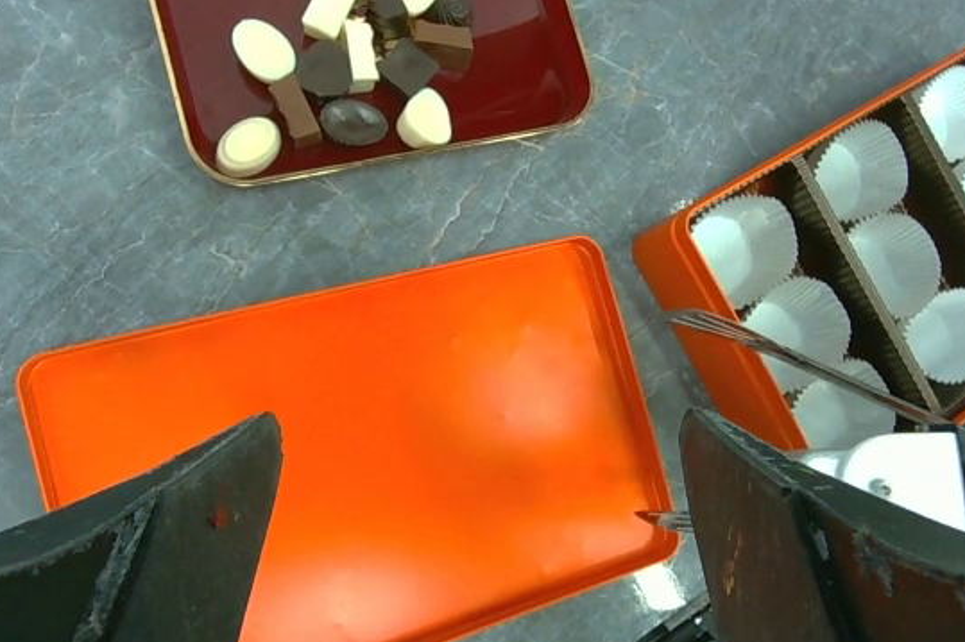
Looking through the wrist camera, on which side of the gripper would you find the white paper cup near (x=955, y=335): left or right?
right
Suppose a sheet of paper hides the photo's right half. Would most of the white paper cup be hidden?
yes
